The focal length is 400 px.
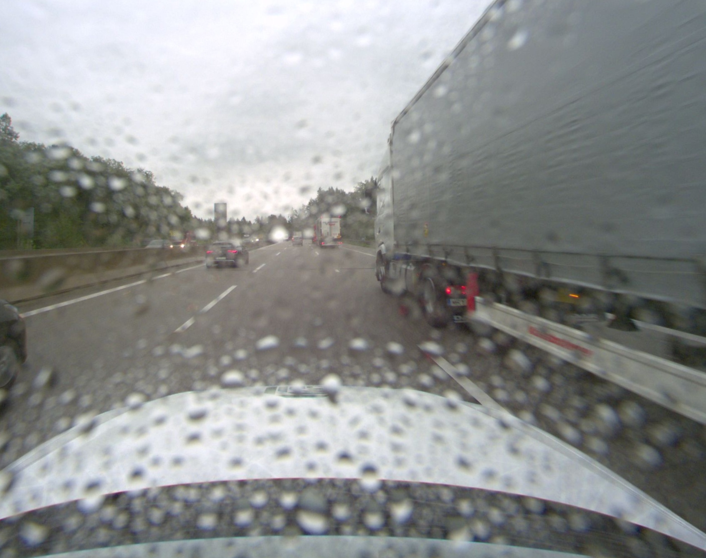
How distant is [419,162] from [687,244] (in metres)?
5.16

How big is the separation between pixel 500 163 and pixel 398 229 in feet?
15.2

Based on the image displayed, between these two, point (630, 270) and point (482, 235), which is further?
point (482, 235)

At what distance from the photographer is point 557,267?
3.67m

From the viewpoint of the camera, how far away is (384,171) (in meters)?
10.1

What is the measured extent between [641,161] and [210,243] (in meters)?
17.3

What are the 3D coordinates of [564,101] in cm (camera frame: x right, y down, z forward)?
(171, -145, 350)

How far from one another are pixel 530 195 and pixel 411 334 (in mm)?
2763

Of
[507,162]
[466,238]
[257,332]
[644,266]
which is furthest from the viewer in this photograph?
[257,332]

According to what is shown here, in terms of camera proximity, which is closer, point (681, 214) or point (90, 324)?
point (681, 214)

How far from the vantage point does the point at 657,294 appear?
8.08 feet

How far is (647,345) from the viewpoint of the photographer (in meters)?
2.83

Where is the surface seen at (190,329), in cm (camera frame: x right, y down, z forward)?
(-272, 83, 649)

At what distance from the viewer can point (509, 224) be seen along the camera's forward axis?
4.32 meters

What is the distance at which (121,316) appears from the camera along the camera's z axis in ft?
23.9

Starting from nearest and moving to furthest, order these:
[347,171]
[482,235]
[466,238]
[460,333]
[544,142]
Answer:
[544,142] < [482,235] < [466,238] < [460,333] < [347,171]

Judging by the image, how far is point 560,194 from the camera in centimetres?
347

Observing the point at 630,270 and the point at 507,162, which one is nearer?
the point at 630,270

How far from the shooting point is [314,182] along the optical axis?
49009mm

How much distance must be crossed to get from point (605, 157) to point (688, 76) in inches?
28.2

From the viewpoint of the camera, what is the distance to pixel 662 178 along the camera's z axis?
2.43 m

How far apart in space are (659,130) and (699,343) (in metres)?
1.17

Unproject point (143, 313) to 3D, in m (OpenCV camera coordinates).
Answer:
(-4.31, 0.71, 7.84)
